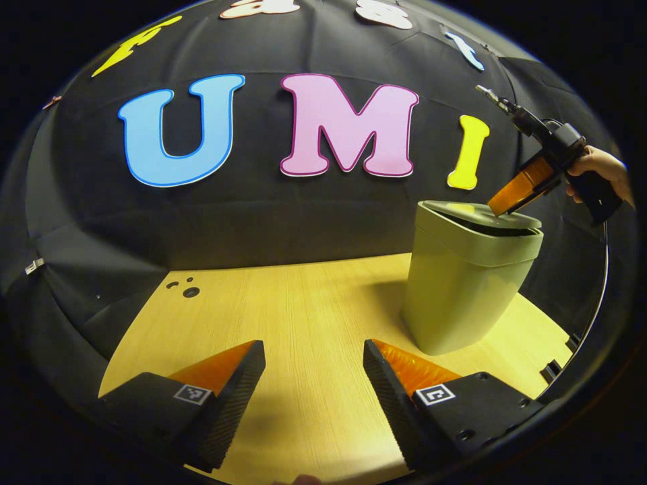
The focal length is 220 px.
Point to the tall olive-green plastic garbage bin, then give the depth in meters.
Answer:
(464,283), 0.255 meters

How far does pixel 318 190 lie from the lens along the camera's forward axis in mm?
512

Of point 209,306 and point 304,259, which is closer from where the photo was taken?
point 209,306

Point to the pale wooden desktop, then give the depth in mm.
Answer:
[297,316], 450 mm

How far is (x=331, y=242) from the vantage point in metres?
0.619

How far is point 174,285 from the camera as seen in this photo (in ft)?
1.709

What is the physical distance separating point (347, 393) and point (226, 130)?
0.608m

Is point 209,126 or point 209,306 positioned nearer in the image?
point 209,126

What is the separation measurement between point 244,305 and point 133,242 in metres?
0.402

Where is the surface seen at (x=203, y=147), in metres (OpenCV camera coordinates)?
(-0.254, -0.234, 0.369)

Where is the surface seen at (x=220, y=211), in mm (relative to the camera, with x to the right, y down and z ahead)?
(-251, -87, 481)

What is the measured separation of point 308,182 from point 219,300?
399mm

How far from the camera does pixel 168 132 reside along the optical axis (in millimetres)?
319

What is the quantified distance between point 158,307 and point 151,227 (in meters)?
0.246

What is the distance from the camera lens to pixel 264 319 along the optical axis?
1.423 feet

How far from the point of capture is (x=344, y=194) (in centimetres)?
53.4

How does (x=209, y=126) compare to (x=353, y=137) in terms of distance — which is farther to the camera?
(x=353, y=137)

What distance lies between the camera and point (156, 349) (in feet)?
0.963

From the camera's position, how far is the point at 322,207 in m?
0.543
